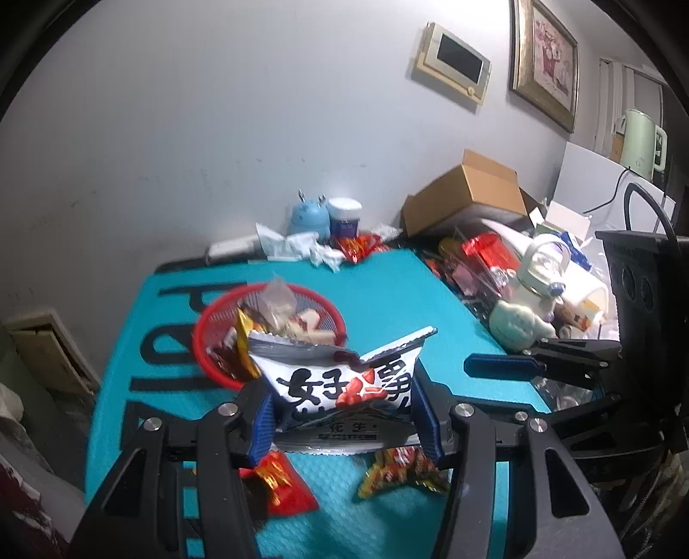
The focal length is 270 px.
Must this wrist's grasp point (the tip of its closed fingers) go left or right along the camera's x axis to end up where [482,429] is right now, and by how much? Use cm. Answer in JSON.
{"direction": "right", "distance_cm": 4.2}

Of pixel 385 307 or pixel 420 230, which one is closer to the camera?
pixel 385 307

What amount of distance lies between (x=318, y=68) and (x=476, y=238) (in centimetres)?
49.2

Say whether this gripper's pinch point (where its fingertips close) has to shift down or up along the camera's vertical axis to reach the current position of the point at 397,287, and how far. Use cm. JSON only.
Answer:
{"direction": "up", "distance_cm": 4.1}

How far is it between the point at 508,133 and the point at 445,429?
0.925 m

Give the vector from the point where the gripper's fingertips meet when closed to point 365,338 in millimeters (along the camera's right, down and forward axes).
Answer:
(32, 33, 243)

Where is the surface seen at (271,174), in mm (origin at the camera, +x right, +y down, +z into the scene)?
(-149, -243, 500)

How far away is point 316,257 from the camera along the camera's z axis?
49.5cm

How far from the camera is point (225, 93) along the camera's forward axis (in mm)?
364

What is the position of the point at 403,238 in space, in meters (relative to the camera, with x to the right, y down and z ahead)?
(0.155, -0.134, 0.659)

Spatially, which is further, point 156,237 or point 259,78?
point 156,237

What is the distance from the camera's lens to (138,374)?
26.1 centimetres

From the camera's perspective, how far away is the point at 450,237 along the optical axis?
598mm

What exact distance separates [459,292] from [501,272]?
0.097 metres

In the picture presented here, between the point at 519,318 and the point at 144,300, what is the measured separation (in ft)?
2.012

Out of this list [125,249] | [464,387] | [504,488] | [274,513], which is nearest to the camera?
[274,513]

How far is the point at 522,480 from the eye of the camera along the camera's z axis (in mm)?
48

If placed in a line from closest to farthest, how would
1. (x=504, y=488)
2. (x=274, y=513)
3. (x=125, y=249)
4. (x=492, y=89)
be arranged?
1. (x=274, y=513)
2. (x=504, y=488)
3. (x=125, y=249)
4. (x=492, y=89)

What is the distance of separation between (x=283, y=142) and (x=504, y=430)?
561 mm

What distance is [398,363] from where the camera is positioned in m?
0.095

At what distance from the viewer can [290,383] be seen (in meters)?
0.086

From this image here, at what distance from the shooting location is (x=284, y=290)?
0.969 feet

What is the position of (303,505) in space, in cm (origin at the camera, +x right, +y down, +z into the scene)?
(-3.5, 19.0, 17.5)

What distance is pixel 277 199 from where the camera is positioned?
0.536m

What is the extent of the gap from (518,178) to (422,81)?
53.3cm

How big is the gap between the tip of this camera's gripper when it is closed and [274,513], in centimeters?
16.4

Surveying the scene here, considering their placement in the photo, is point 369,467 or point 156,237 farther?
point 156,237
